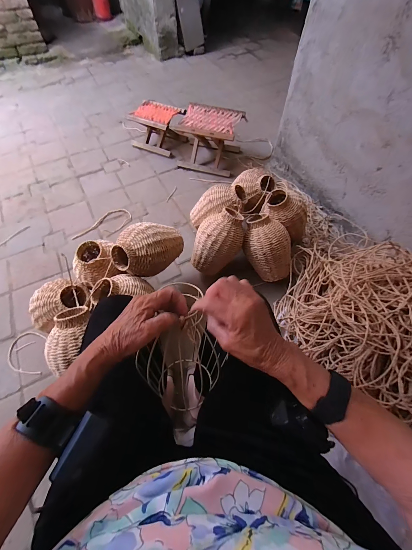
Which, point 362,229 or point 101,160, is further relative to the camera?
point 101,160

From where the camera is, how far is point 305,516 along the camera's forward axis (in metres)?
0.251

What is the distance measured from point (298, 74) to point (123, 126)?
1169 millimetres

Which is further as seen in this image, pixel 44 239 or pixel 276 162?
pixel 276 162

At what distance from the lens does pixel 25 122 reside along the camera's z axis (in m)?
1.735

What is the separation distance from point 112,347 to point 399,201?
1.122 m

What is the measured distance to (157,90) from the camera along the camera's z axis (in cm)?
199.5

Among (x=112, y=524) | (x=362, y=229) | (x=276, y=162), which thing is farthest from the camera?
(x=276, y=162)

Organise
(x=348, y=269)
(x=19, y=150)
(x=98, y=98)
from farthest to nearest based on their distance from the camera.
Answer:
(x=98, y=98)
(x=19, y=150)
(x=348, y=269)

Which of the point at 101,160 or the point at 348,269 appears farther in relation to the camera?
the point at 101,160

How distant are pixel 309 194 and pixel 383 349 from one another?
0.909 metres

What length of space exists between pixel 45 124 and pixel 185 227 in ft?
4.621

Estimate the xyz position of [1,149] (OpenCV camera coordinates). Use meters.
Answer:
(-1.324, -0.813, 1.574)

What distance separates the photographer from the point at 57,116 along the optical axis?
1747 millimetres

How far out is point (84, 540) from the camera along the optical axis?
24.0 cm

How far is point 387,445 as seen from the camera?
0.262 m

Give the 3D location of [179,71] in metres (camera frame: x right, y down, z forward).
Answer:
(-0.235, -1.827, 2.188)

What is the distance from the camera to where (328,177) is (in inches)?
45.95

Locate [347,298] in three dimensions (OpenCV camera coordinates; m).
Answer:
(0.434, 0.071, 0.746)

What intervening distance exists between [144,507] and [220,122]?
1.481m

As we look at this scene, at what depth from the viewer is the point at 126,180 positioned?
1.413 m

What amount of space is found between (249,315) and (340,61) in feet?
3.647

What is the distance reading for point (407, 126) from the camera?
0.804 meters
